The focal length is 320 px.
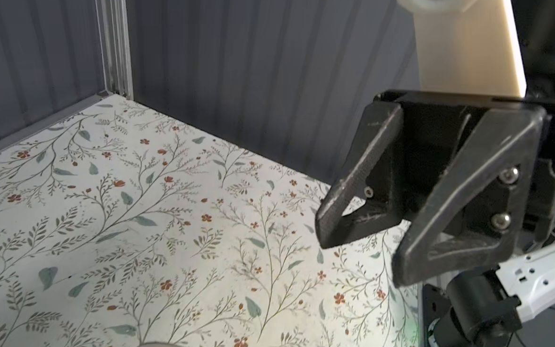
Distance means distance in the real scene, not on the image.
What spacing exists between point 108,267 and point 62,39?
425mm

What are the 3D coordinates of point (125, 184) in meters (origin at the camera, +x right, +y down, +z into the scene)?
(-0.244, 0.021, 0.564)

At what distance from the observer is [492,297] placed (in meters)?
0.358

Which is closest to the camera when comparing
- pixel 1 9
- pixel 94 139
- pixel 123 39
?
pixel 1 9

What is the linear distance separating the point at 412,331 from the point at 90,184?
1.815ft

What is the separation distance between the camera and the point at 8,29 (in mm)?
564

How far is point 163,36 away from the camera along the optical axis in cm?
71.2

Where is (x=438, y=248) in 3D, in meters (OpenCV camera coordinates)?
(0.066, 0.029, 0.121)

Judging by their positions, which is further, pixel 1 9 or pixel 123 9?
pixel 123 9

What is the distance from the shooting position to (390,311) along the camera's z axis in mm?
477

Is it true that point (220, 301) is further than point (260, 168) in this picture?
No

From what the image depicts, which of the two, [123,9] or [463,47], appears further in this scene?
[123,9]

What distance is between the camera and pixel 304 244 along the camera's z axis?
0.546 m

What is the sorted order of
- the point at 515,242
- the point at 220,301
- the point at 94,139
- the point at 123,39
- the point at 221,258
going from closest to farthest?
the point at 515,242 → the point at 220,301 → the point at 221,258 → the point at 94,139 → the point at 123,39

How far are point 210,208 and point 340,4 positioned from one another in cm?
39.3

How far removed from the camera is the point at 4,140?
590 millimetres

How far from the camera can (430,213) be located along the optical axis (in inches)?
4.37

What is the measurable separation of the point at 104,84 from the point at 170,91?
0.140 m

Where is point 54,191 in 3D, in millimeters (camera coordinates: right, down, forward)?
(-325, 28, 525)

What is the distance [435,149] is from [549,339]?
1.978 ft

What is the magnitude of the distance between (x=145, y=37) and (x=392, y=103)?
2.258ft

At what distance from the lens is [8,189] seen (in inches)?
20.11

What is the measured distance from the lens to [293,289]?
47.7 cm
